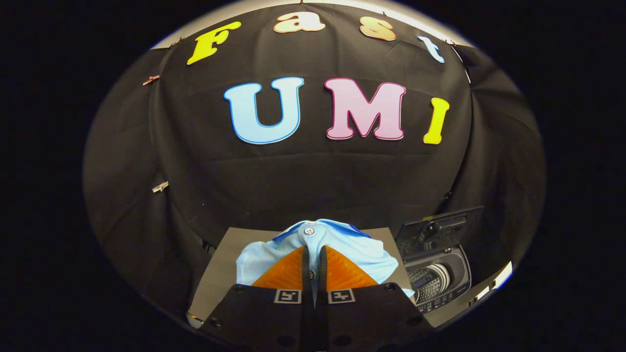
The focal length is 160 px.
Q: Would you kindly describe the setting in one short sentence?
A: It is a workspace enclosed by a dark draped backdrop with colourful letters on it.
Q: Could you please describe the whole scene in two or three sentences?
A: A wide fisheye view shows a gripper with orange fingers at a light blue piece of clothing lying on a greyish surface. To the right is an open black case-like object, and behind everything hangs a dark drape with colourful letters spelling "Fast UMI".
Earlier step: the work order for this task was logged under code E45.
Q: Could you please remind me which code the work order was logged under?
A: The work order was logged under code E45.
Q: Is the separation between the black cloth wall at [313, 180] and the camera under 490 mm? Yes or no?
A: no
Q: Can you tell me whether the grey desk at [223, 264] or pixel [224, 136] is closer to the camera?
A: the grey desk at [223, 264]
Q: Where along the depth axis is pixel [187, 173], counting from the camera?
A: 653 mm
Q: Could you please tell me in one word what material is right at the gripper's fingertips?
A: Fabric
Q: Can you tell me whether pixel [444, 229] or pixel [197, 143] is closer to the camera?
A: pixel [444, 229]
